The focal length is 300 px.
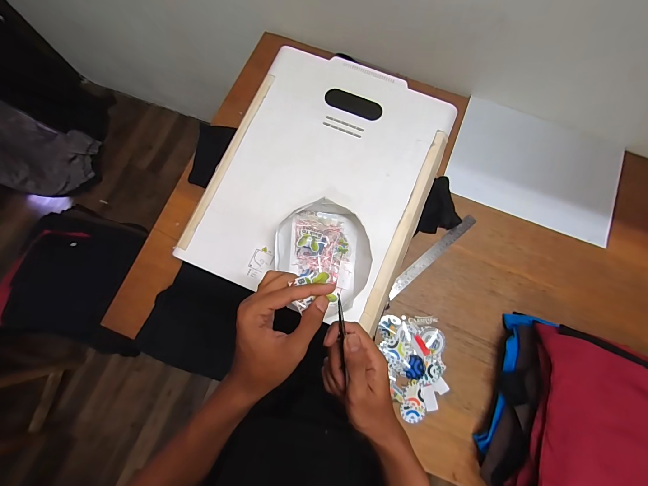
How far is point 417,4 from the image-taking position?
2.412 ft

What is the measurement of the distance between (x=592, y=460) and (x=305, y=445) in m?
0.502

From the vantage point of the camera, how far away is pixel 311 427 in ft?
1.567

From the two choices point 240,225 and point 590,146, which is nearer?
point 240,225

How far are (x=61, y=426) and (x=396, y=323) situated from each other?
1.670m

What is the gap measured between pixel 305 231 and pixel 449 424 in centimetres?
52.8

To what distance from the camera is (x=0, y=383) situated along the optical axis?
3.500 ft

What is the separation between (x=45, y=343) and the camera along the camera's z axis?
1.267m

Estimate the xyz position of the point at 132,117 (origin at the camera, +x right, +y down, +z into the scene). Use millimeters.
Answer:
(-1111, -728, 1719)

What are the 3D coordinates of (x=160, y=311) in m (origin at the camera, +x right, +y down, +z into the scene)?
(-0.351, 0.148, 0.637)

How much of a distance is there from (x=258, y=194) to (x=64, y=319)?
1.325 m

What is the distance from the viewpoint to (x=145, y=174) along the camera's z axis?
1.708 m

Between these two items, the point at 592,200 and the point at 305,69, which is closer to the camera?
the point at 305,69

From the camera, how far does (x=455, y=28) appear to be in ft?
2.397

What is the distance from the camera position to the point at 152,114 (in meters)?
1.735

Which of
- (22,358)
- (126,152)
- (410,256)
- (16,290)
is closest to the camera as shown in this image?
(410,256)

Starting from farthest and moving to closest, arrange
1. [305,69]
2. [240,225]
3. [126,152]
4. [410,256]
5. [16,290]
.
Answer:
1. [126,152]
2. [16,290]
3. [410,256]
4. [305,69]
5. [240,225]

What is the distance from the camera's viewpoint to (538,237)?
28.28 inches

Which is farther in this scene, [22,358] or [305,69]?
[22,358]

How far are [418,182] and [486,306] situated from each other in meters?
0.352

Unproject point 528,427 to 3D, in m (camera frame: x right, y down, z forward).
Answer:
(0.378, 0.342, 0.548)

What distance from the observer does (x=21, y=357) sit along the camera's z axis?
1.195m

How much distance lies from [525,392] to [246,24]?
2.036m
